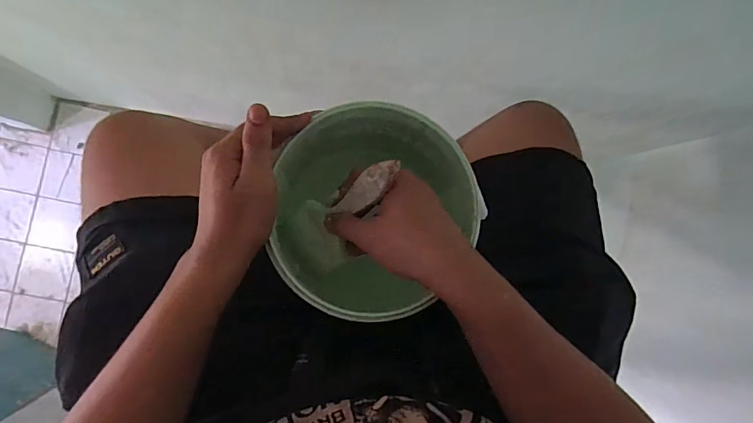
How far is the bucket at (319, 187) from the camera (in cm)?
43.6
